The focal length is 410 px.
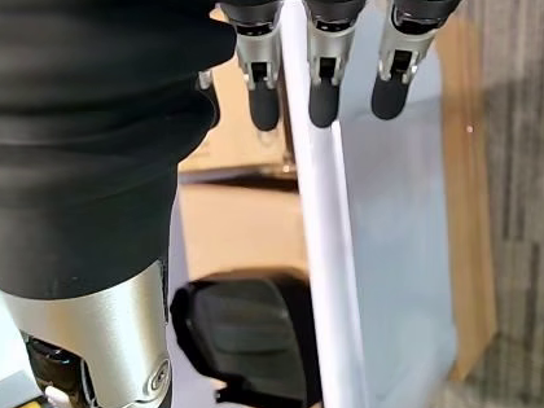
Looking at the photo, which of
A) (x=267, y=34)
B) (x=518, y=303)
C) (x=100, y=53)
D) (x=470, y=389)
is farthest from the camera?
(x=470, y=389)

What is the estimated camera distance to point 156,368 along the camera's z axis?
9.5 cm

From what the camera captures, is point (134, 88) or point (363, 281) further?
point (363, 281)

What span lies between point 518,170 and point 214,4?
2.221ft

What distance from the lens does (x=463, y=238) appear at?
1.854 ft

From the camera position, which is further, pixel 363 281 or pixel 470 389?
pixel 470 389

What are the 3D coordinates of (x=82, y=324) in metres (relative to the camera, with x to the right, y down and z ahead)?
(-0.035, 0.022, 0.079)

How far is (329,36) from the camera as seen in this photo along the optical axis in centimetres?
14.2

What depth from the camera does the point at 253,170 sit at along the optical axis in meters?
0.434

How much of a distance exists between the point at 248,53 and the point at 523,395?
787 millimetres

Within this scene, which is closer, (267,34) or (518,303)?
(267,34)

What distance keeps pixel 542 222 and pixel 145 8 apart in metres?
0.702

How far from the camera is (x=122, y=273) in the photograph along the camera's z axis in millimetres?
76

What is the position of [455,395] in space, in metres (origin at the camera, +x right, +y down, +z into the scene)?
(0.356, 0.372, 0.778)

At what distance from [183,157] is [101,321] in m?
0.036

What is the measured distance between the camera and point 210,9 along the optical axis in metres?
0.061

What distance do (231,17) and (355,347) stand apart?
30.7 centimetres

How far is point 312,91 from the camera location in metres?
0.175

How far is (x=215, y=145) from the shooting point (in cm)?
44.5

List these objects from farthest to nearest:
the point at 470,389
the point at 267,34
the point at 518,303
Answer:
the point at 470,389 → the point at 518,303 → the point at 267,34

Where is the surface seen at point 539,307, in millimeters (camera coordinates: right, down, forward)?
(430, 167, 630)

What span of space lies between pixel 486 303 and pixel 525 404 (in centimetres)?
20.7

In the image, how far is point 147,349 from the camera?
9.0cm
